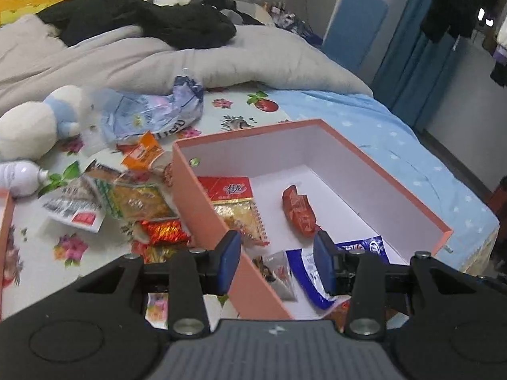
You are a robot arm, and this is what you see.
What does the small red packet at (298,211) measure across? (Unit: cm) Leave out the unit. 4.7
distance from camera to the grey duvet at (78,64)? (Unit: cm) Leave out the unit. 56.7
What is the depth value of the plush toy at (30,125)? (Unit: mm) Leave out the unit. 379
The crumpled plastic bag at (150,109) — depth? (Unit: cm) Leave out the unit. 61.3
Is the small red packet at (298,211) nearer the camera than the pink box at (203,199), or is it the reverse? pink box
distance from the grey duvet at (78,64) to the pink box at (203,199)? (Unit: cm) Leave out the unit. 52.3
